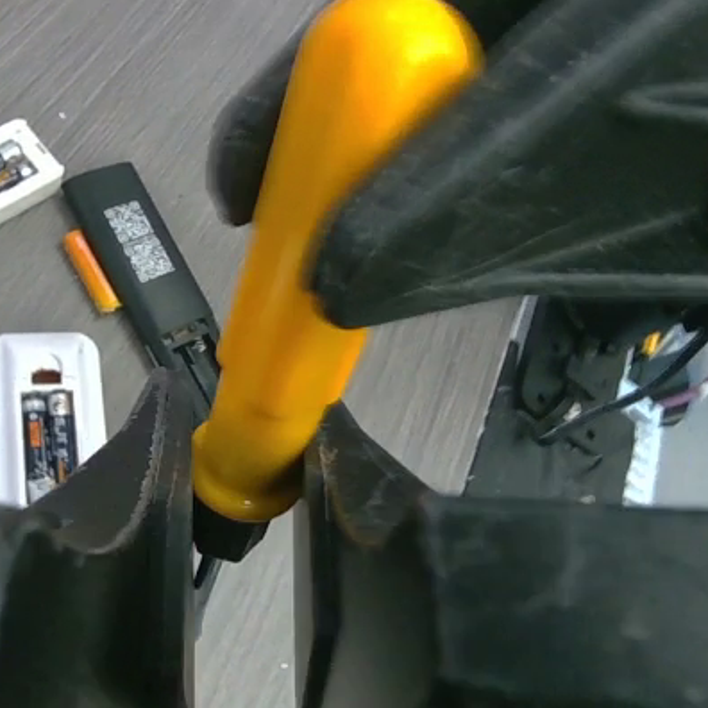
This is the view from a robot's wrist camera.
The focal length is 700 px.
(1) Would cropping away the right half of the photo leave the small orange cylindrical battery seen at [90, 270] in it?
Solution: yes
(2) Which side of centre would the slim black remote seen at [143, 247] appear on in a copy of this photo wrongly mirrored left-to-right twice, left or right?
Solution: left
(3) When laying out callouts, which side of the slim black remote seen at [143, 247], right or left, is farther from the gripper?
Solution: left
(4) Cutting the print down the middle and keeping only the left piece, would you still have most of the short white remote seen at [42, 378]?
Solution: yes
